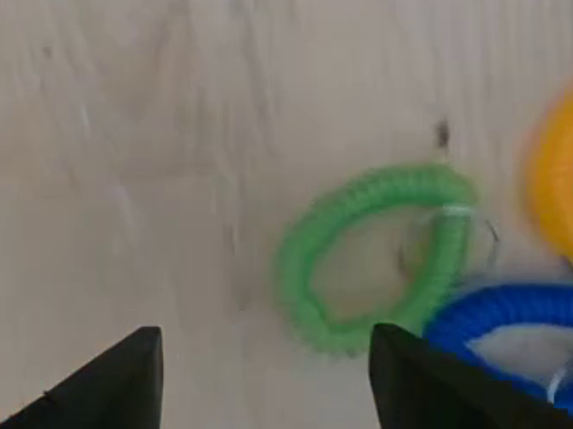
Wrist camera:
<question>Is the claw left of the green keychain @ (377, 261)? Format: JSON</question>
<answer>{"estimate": true}</answer>
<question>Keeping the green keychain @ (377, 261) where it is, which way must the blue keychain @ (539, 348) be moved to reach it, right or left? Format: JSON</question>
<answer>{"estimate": "left"}</answer>
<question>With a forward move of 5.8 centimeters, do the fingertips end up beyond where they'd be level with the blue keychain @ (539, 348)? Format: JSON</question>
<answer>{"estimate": true}</answer>
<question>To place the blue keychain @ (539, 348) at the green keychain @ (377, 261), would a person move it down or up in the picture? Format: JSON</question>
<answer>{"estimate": "up"}</answer>
